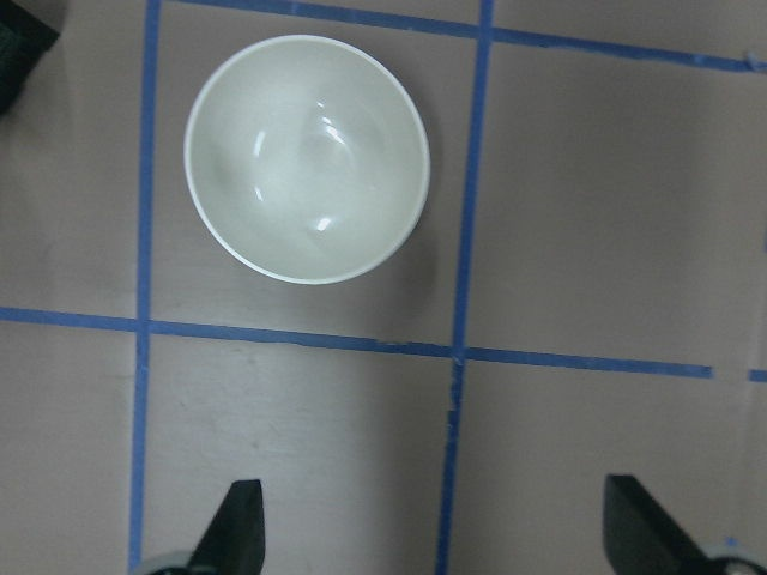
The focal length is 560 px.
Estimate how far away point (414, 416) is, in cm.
43.8
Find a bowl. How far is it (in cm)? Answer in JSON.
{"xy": [307, 146], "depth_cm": 40.6}
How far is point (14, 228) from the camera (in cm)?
40.6
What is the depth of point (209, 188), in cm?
36.1
